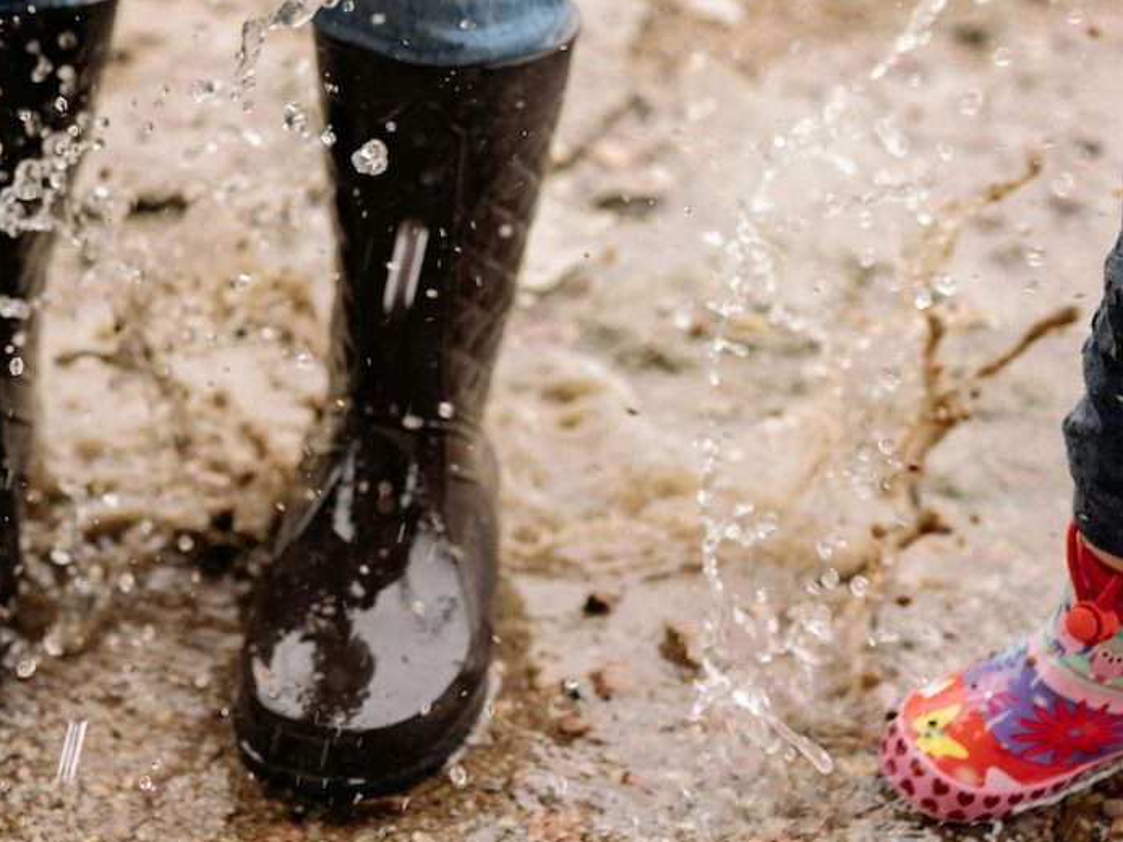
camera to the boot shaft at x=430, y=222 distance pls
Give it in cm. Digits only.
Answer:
126
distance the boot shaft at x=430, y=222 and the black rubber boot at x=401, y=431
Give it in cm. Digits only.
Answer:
10
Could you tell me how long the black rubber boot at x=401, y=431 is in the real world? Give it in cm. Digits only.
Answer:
32
